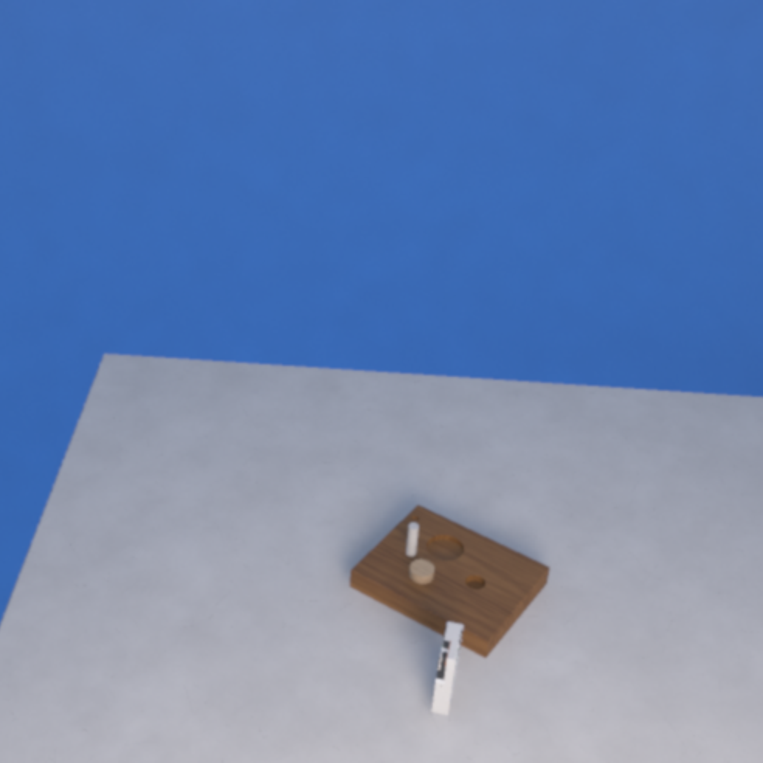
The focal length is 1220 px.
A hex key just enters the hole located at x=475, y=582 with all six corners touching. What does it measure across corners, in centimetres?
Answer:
1.9 centimetres.
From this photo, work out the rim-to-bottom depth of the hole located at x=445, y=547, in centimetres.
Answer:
0.6 centimetres.
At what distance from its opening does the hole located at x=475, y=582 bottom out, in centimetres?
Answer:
0.7 centimetres.
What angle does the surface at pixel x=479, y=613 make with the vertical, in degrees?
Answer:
90°.
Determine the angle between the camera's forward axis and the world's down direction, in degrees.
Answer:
55°.
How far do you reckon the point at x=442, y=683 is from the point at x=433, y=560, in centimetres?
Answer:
16.3 centimetres.
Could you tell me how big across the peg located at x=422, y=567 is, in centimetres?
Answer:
2.3 centimetres.
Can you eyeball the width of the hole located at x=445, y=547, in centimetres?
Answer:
3.6 centimetres.
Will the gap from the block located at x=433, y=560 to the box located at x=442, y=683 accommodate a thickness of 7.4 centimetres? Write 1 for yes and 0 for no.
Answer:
0
